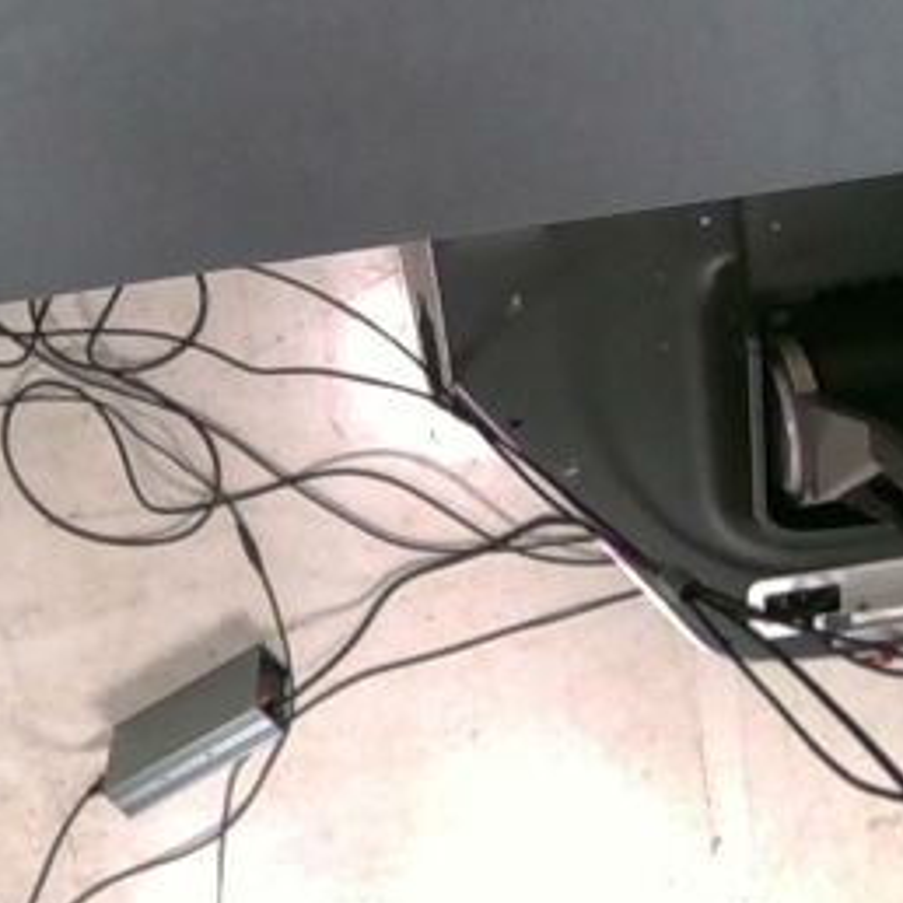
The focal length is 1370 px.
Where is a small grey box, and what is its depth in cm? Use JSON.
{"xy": [197, 733], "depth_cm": 137.1}
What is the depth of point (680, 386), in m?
1.007
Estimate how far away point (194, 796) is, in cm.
147.9
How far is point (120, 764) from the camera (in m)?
1.397
